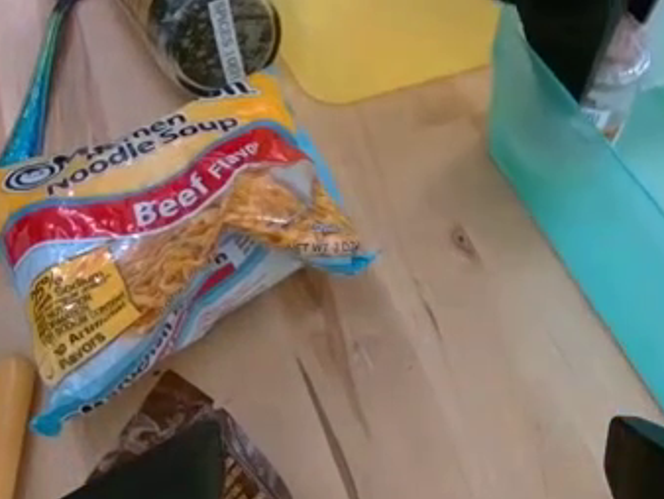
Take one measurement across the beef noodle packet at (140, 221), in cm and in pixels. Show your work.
Real size ≈ 7.5 cm
Edges: (100, 146), (202, 337)
Apparent size = √((202 - 100)² + (337 - 146)²) = 217 px
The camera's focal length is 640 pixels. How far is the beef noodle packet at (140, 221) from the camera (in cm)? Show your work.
Distance = focal length · real size / apparent size = 640 · 7.5 / 217 = 22.1 cm
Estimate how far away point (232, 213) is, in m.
0.20
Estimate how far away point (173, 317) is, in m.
0.20
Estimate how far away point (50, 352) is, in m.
0.19
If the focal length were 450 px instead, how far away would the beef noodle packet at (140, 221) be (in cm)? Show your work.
Distance = focal length · real size / apparent size = 450 · 7.5 / 217 = 15.6 cm
